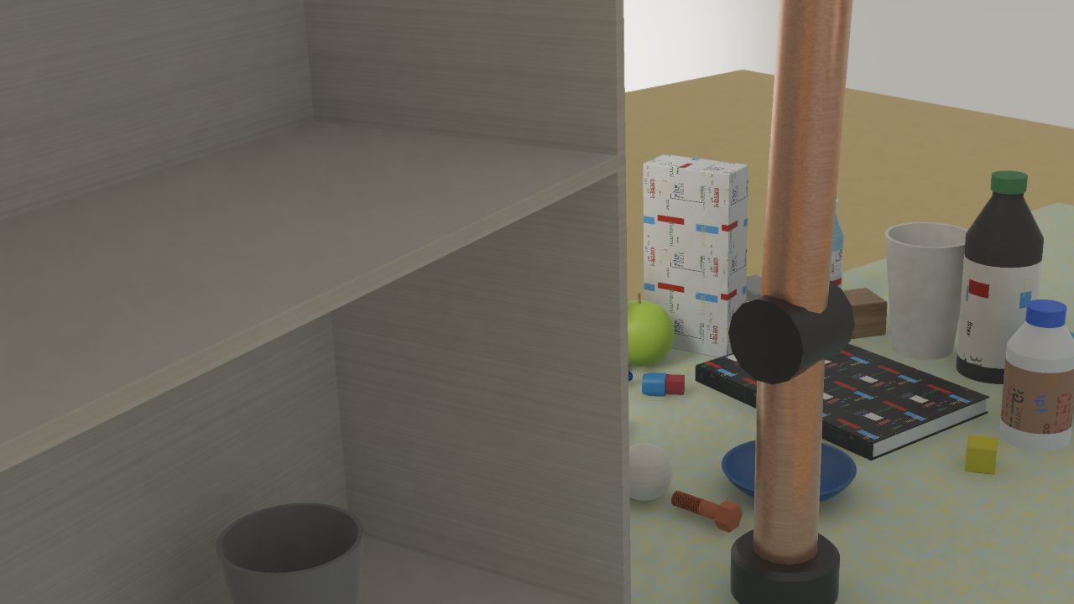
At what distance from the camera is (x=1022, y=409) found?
3.716ft

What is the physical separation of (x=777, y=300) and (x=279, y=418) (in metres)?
0.336

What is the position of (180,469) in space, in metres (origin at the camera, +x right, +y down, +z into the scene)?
(-0.218, 0.102, 0.871)

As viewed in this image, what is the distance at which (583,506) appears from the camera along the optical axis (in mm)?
908

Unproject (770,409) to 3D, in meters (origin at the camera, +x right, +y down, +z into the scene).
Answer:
(0.146, 0.067, 0.888)

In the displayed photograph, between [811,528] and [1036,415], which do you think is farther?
[1036,415]

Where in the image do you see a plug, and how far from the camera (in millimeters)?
(662,384), 1254 millimeters

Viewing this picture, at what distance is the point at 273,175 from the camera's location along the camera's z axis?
0.798 metres

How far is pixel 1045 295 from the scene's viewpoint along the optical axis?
1473 mm

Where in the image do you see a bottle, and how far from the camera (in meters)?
[1039,380], 1.118 meters

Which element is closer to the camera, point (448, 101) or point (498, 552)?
point (448, 101)

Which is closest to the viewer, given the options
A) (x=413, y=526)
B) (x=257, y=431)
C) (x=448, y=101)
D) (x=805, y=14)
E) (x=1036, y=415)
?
(x=805, y=14)

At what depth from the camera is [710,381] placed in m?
1.275

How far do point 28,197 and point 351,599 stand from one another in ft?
0.955

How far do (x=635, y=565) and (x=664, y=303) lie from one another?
0.413 meters

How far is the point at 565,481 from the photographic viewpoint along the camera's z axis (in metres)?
0.910

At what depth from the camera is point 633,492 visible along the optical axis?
106.4cm

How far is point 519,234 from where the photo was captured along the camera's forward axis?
0.869 meters

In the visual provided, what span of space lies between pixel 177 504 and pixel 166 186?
0.684ft
